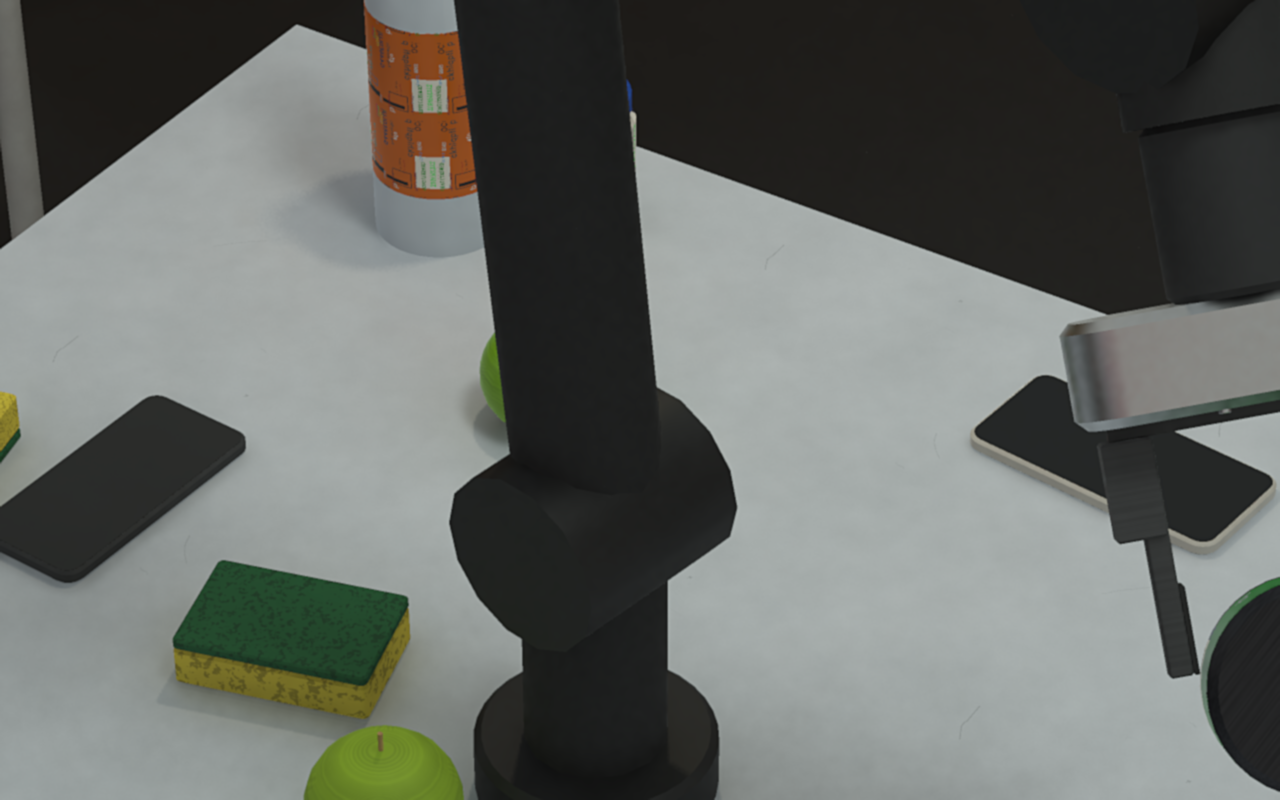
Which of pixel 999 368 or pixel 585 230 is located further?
pixel 999 368

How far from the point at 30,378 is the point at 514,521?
0.491 metres

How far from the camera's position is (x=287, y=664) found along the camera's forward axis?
1.995 m

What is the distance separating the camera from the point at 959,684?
2024 millimetres

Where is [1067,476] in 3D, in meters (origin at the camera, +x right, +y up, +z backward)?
(0.225, -0.040, -2.142)

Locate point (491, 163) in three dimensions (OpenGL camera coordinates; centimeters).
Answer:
(-6.3, 10.1, -173.8)

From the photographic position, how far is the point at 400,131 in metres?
2.268

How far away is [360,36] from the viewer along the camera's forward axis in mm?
3646

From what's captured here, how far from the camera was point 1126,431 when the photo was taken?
1566mm

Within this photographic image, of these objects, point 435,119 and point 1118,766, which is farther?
point 435,119

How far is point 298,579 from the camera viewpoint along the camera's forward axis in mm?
2045

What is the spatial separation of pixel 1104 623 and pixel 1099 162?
57.77 inches

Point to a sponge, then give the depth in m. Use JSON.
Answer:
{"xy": [292, 639], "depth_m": 2.009}

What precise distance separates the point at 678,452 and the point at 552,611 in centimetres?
9.2

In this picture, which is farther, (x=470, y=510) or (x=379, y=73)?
(x=379, y=73)

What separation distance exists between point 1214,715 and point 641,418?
0.354 metres

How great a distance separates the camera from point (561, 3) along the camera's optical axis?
1686mm

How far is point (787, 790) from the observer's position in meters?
1.963
